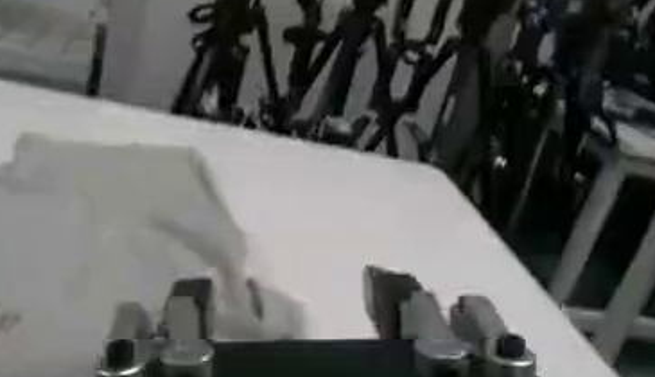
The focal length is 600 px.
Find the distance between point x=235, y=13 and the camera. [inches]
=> ~46.4 in
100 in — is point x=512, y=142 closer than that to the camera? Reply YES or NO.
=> YES
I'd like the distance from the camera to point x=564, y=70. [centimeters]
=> ~144.5 cm
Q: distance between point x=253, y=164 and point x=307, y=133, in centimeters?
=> ~64.1 cm
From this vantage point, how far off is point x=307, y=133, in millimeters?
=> ~1299 mm
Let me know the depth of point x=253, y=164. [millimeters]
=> ~666 mm
